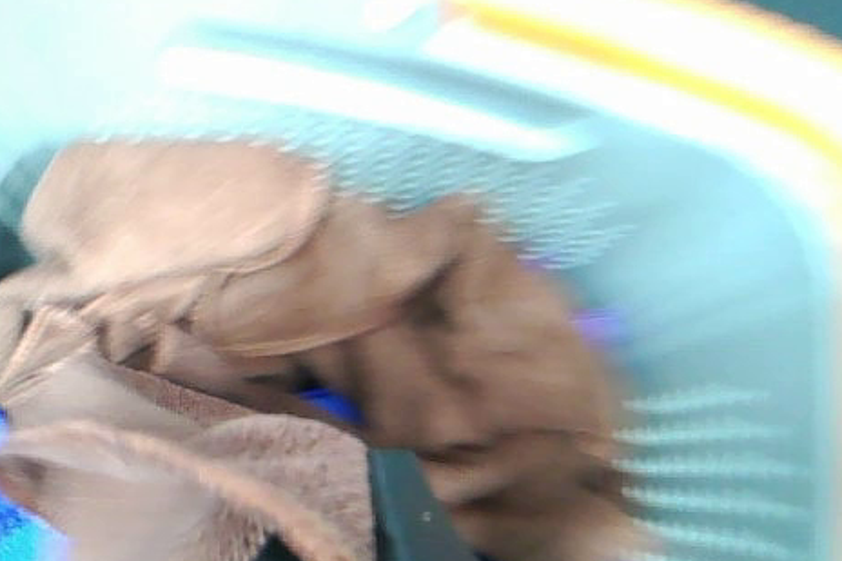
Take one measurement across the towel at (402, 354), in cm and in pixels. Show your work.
Actual size ≈ 20.4 cm
Endpoints: (22, 228), (614, 424)
Apparent size = sqrt((614 - 22)^2 + (424 - 228)^2) = 624 px
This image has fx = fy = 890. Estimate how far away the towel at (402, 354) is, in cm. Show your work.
Depth = focal length * actual size / apparent size = 890 * 20.4 / 624 = 29.1 cm
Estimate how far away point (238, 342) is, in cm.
31.0
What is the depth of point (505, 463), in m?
0.290
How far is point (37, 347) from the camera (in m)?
0.303
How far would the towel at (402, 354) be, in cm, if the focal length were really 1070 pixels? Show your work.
Depth = focal length * actual size / apparent size = 1070 * 20.4 / 624 = 35.0 cm
